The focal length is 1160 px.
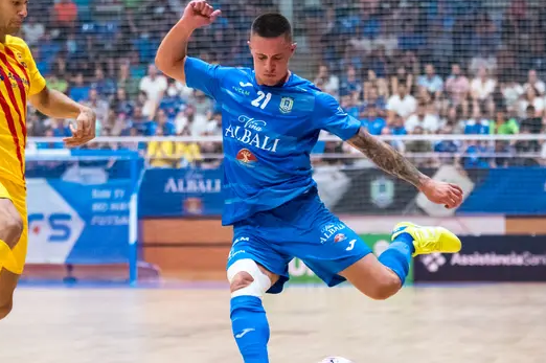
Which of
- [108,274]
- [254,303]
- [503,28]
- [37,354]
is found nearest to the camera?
[254,303]

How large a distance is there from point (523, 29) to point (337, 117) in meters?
15.6

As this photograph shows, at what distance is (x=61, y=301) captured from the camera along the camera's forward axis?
14.5 meters

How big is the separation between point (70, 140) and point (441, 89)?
1412cm

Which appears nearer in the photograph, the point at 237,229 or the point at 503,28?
the point at 237,229

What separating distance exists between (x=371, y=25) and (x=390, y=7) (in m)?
0.53

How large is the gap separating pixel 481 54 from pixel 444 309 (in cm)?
882

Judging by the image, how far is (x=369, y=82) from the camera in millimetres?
20348

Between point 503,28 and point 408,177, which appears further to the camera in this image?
point 503,28

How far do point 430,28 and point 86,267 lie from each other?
306 inches

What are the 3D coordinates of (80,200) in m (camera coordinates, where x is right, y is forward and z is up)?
(-3.00, 17.92, -0.29)

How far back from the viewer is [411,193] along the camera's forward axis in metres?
17.8

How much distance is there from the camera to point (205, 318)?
39.9 feet

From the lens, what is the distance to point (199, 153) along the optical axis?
19.1m

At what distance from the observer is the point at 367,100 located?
20053 millimetres

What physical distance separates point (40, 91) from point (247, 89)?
1431 millimetres

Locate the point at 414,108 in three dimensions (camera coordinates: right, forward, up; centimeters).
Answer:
(241, 1985, 125)

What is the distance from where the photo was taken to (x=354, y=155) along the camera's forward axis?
693 inches

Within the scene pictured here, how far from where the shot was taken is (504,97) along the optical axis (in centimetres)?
1993

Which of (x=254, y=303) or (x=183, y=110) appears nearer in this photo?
(x=254, y=303)

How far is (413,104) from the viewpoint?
19.9 metres

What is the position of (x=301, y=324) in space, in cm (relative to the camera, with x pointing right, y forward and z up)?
(28, 1140, -140)

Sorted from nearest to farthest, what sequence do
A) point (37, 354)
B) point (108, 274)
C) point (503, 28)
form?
point (37, 354), point (108, 274), point (503, 28)
